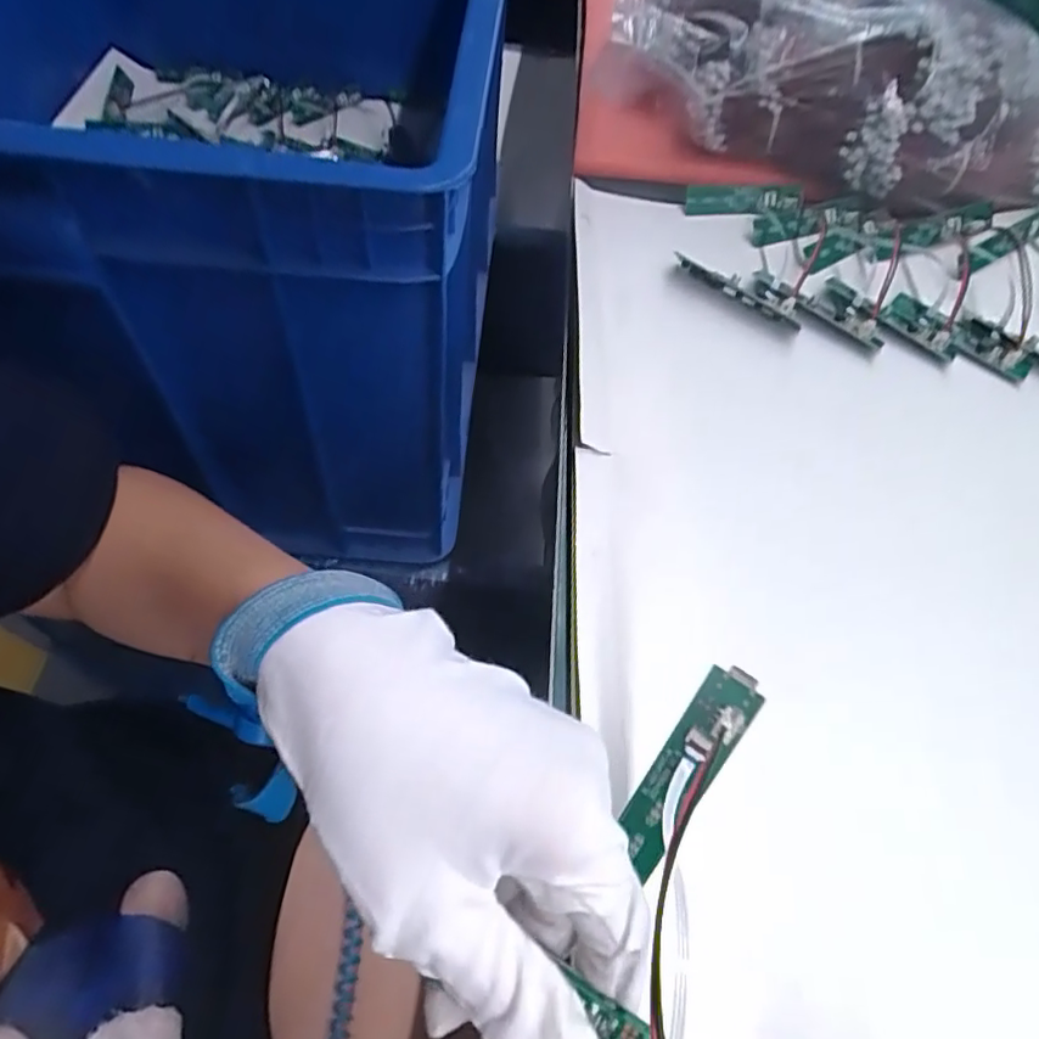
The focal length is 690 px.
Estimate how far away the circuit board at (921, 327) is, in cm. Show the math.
Edges: (881, 310), (955, 354)
Physical size ≈ 5.0 cm
Apparent size = √((955 - 881)² + (354 - 310)²) = 86 px
Depth = focal length × physical size / apparent size = 690 × 5.0 / 86 = 40.1 cm
